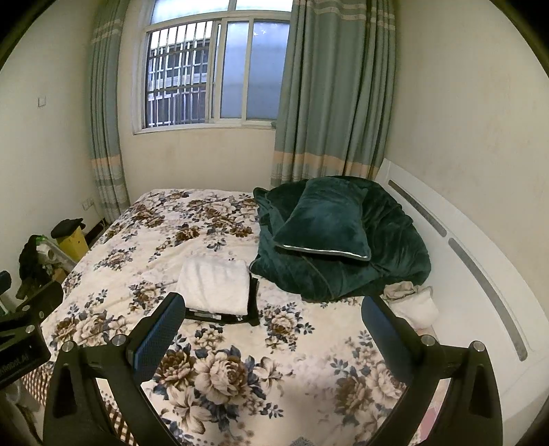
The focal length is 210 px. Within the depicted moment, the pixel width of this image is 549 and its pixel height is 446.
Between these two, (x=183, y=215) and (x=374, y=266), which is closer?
(x=374, y=266)

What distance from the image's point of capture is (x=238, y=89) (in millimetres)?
1692

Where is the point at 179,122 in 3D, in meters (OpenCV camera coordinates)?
(-0.972, -1.048, 1.905)

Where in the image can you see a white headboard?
(463, 240)

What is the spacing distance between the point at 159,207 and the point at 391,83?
2257mm

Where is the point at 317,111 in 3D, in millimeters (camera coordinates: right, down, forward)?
(367, -964, 1664)

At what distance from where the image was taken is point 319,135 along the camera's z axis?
5.659 ft

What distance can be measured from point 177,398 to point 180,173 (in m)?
1.865

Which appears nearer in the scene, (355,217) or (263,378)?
(263,378)

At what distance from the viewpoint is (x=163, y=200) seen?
1567mm

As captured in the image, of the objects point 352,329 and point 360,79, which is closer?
point 352,329

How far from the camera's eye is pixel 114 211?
1997 millimetres

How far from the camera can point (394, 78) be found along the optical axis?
1.457 meters

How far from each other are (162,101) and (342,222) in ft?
6.953

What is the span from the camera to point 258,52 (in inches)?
59.94

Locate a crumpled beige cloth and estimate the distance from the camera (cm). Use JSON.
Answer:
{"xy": [400, 290], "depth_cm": 84.3}

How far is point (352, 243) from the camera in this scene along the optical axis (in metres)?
0.880

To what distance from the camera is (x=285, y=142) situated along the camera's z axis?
171.6 cm

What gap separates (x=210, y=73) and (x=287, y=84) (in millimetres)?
737
